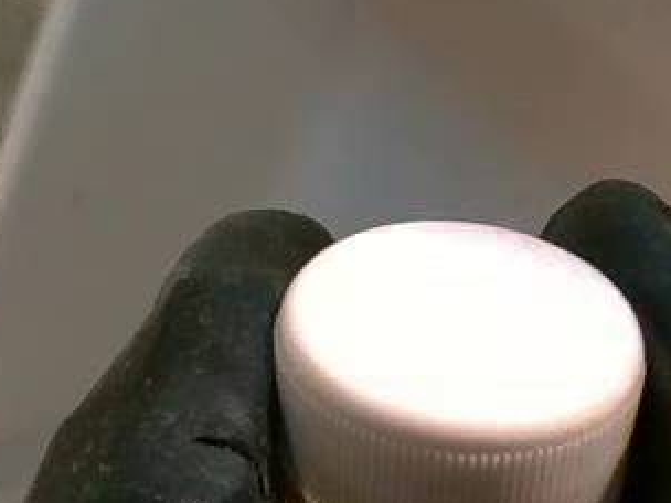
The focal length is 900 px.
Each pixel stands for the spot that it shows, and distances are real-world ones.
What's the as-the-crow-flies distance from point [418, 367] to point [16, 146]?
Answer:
Approx. 15.3 cm
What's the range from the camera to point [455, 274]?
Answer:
Approx. 7.0 cm
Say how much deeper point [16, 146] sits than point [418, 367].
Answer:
Approx. 13.0 cm
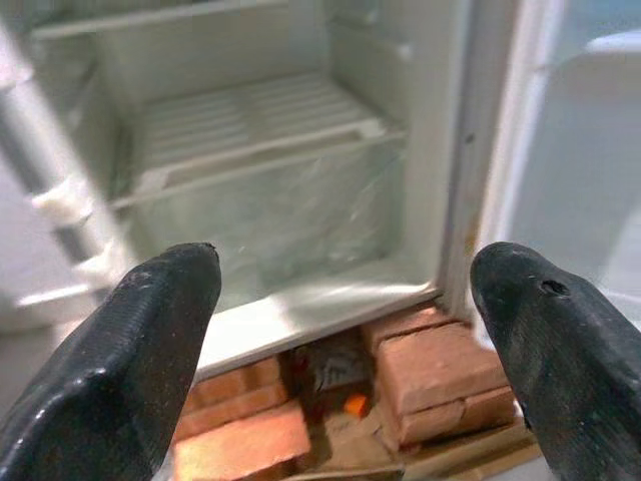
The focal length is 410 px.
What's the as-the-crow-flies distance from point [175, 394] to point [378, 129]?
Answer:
Approx. 48.9 cm
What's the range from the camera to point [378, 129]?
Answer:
Approx. 52.4 cm
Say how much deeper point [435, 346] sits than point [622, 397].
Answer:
Approx. 55.1 cm
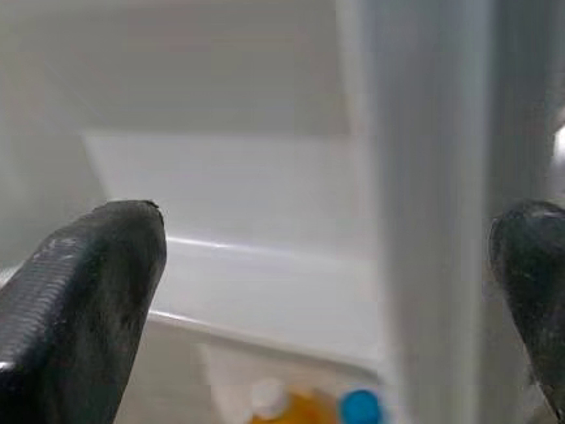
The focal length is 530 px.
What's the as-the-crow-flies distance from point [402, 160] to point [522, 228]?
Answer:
Approx. 10.9 cm
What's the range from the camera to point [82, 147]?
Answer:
Approx. 38.9 cm
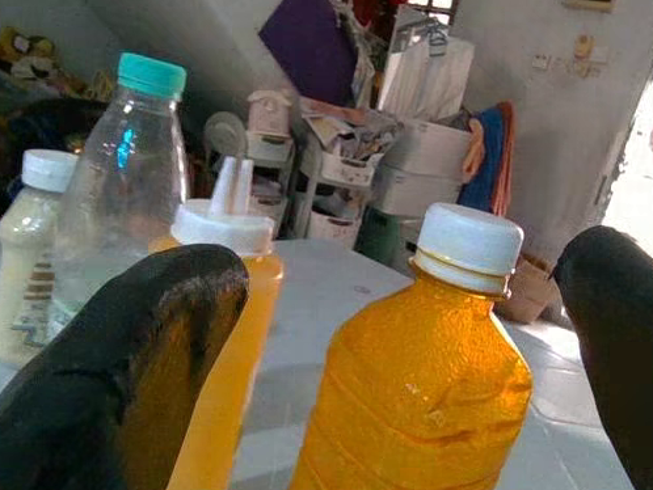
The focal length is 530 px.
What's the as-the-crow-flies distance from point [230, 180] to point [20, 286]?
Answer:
Approx. 21.5 cm
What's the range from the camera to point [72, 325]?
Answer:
Approx. 6.7 cm
